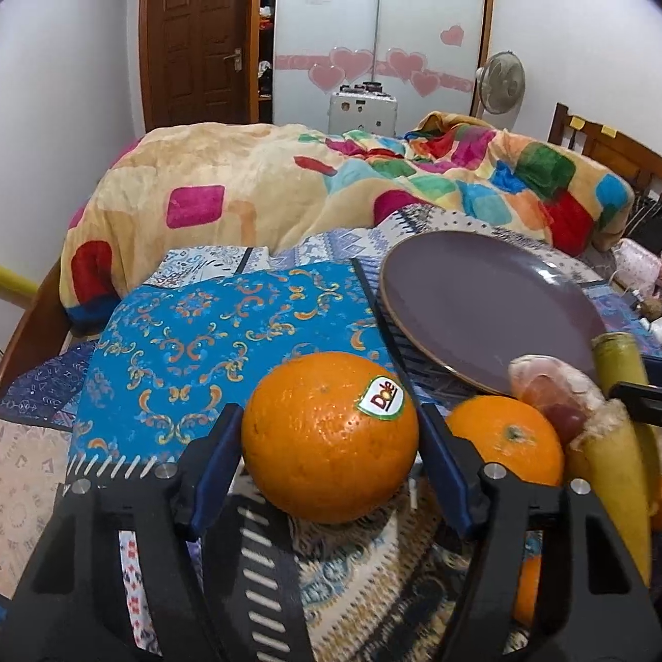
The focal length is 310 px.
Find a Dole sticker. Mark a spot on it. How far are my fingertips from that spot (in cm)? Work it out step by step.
Where the fingertips would meet: at (331, 410), depth ≈ 13.1 cm
Dole sticker: at (382, 399), depth ≈ 9.7 cm
Forward = object depth - fingertip depth = 9.7 - 13.1 = -3.4 cm
Right of the fingertips ≈ 1.6 cm
Down from the fingertips ≈ -1.2 cm
Distance = √(forward² + right² + down²) = √((-3.4)² + 1.6² + (-1.2)²) = 3.9 cm
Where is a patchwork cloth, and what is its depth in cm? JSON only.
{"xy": [209, 336], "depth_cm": 19.5}
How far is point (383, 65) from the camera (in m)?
1.41
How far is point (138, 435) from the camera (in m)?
0.14
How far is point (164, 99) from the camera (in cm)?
167.5
